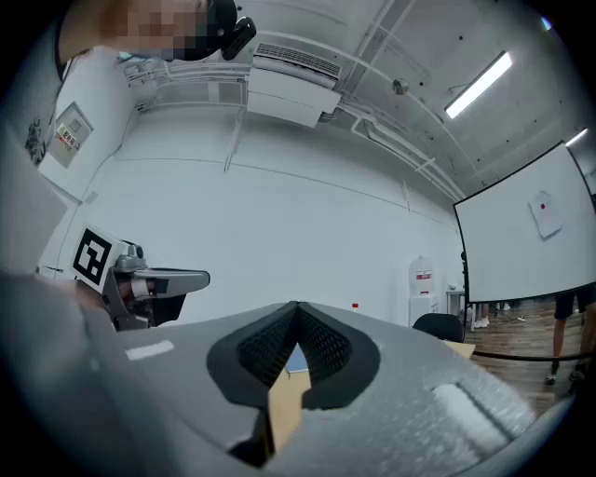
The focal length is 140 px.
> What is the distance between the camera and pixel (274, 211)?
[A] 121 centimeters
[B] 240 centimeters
[A] 121 centimeters
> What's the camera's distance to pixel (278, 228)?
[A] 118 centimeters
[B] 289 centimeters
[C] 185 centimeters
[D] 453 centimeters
[A] 118 centimeters
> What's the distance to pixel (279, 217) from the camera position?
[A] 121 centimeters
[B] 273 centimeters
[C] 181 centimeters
[A] 121 centimeters
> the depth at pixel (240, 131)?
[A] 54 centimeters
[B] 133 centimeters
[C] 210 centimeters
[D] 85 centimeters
[B] 133 centimeters
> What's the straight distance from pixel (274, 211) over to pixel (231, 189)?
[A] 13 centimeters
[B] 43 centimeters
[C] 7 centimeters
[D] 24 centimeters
[B] 43 centimeters
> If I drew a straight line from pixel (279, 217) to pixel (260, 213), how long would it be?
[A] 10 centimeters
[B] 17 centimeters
[B] 17 centimeters
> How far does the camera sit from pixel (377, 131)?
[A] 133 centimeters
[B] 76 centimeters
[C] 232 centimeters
[A] 133 centimeters
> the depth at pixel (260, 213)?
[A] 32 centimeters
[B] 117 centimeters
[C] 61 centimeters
[B] 117 centimeters
